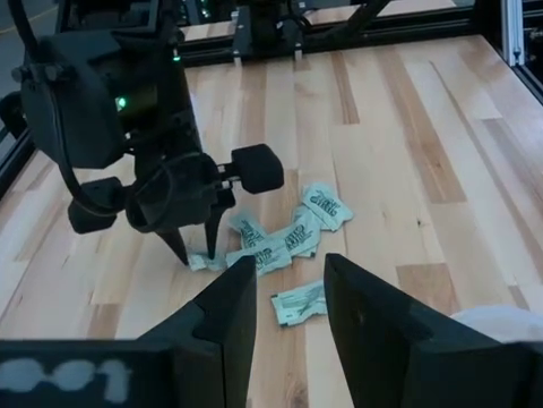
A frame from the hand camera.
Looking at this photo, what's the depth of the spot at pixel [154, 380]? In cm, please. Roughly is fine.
About 4 cm.
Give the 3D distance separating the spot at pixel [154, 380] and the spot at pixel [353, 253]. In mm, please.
About 343 mm.
